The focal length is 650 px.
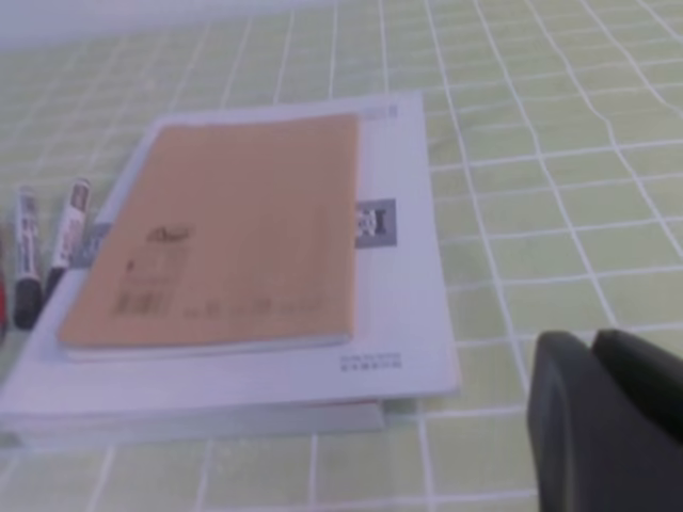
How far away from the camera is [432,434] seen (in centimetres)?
27.1

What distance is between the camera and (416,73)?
0.538 metres

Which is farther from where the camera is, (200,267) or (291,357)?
(200,267)

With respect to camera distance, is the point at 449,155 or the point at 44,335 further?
the point at 449,155

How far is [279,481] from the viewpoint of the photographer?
267 millimetres

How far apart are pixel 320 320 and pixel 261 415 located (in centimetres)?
5.0

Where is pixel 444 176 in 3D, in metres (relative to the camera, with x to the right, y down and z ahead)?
(0.073, -0.063, 0.415)

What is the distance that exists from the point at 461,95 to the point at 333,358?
11.38 inches

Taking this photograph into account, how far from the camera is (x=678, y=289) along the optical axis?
310 millimetres

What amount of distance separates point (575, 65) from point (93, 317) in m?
0.400

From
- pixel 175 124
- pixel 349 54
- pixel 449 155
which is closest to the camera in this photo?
pixel 449 155

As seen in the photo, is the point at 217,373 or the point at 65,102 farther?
the point at 65,102

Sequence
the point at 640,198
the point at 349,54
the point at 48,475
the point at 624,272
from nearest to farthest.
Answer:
the point at 48,475
the point at 624,272
the point at 640,198
the point at 349,54

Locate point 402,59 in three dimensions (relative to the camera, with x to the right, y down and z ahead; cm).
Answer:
(6.3, -18.6, 56.4)

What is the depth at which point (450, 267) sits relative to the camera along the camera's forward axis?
347 millimetres

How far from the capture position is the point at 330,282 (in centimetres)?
31.5

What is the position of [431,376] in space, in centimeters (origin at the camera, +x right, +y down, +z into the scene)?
(4.3, 4.3, 27.3)

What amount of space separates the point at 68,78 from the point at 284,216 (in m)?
0.402

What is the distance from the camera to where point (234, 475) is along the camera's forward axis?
27.3 centimetres

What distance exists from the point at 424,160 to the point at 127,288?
19.2cm

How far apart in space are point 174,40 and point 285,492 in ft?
1.838

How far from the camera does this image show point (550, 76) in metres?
0.497

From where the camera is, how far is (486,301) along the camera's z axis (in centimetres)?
32.5
